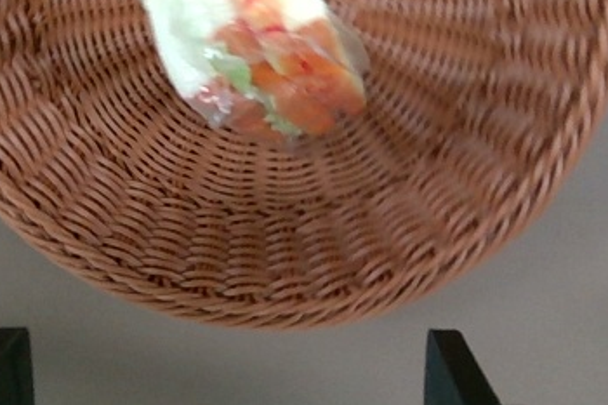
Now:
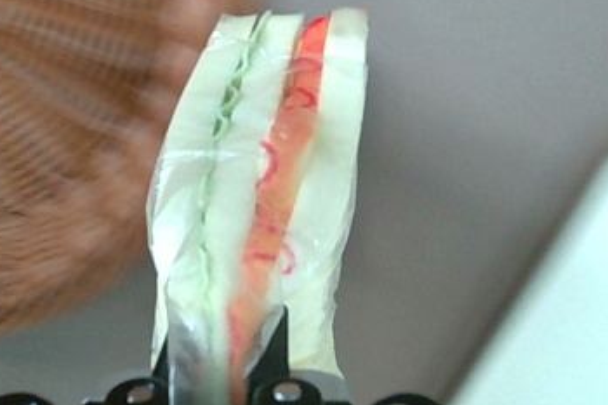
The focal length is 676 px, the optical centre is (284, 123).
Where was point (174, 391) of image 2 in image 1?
on the gripper
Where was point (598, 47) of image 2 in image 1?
out of view
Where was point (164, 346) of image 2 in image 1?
on the gripper
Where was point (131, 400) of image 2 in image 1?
on the gripper
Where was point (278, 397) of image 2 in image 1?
on the gripper
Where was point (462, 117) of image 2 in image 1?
out of view
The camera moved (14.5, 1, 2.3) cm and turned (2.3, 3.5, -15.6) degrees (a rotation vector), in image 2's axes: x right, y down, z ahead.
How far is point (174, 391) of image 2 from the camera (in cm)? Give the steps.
Match in image 1: it moves with the camera, so can't triangulate
Estimated depth: about 12.3 cm
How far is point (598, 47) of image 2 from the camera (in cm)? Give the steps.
Match in image 1: out of view, so can't triangulate
Estimated depth: about 28.6 cm
